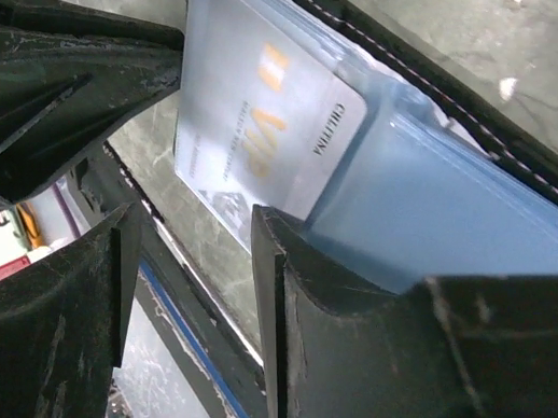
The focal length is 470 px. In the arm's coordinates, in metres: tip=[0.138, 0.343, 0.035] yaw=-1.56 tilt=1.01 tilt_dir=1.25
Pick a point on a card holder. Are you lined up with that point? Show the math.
Card holder: pixel (546, 176)
Where the gripper would land if lowered vertically: (240, 196)
Gap right in the picture ≈ 0.077 m
Gap up in the picture ≈ 0.051 m
Picture right, in the arm's axes = (cos(yaw), sin(yaw)) = (cos(-1.56), sin(-1.56)) = (0.011, -1.000)
Picture up, in the arm's axes = (-sin(yaw), cos(yaw)) = (1.000, 0.011)
Move = gap right * picture right + gap up * picture up = 0.077 * (0.011, -1.000) + 0.051 * (1.000, 0.011) = (0.052, -0.076) m
Target = tip + move = (0.138, 0.343) + (0.052, -0.076) = (0.190, 0.267) m
Length of the move = sqrt(0.052^2 + (-0.076)^2) = 0.092 m
Lined up (within 0.02 m)? 0.092 >= 0.02, so no
